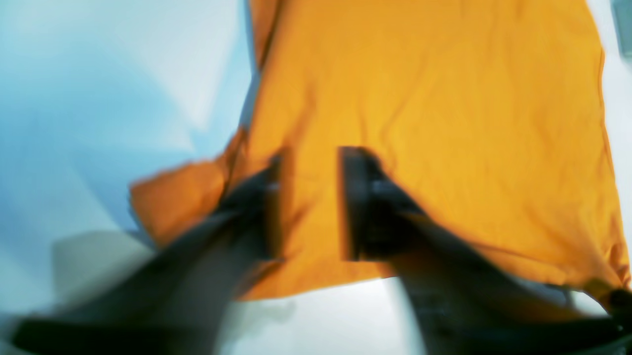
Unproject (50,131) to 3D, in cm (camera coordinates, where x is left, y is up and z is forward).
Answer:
(16.0, 2.9, 15.6)

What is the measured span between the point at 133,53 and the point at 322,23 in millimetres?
127

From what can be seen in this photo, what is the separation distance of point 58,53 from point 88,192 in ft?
0.274

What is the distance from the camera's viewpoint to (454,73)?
241 mm

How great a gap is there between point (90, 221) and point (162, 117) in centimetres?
7.7

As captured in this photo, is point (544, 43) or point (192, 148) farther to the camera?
point (544, 43)

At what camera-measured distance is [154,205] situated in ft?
0.551

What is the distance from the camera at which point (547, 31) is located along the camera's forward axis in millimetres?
295

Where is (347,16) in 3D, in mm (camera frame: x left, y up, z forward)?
(-20, 125, 204)

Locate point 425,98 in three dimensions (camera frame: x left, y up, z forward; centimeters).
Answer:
(-8.8, 6.9, 22.6)

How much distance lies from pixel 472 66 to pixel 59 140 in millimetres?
322

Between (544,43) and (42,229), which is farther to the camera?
(544,43)

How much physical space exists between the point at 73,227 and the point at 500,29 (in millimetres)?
392

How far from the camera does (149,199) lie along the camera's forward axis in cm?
16.8

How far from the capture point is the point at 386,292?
0.752 feet

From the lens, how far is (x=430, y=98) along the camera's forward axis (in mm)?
228

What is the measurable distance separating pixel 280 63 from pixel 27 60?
145 mm

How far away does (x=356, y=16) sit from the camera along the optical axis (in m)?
0.207

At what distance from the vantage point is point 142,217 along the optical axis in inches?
6.65

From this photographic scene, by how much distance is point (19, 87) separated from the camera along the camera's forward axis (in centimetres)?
15.0
